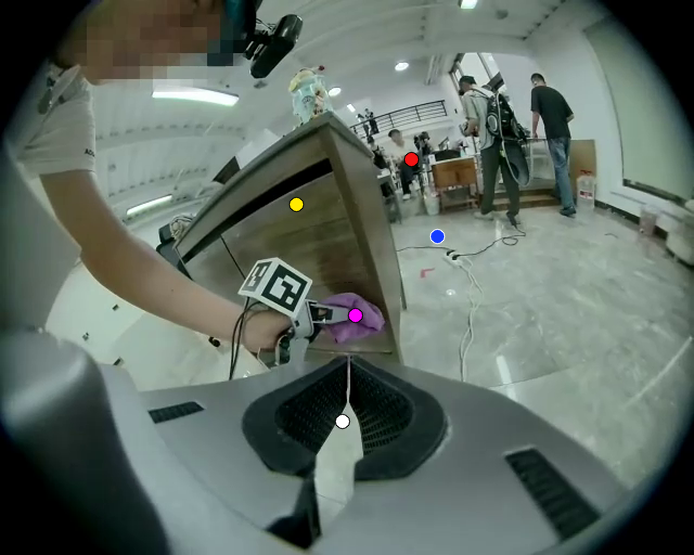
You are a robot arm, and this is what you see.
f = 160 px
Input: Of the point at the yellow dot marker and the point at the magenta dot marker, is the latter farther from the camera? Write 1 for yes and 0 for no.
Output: 1
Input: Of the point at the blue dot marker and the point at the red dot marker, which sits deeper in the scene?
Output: point at the red dot marker
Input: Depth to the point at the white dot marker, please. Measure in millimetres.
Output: 483
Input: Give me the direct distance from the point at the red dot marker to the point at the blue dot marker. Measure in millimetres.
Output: 1801
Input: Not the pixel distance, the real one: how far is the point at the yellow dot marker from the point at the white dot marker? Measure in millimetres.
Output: 690
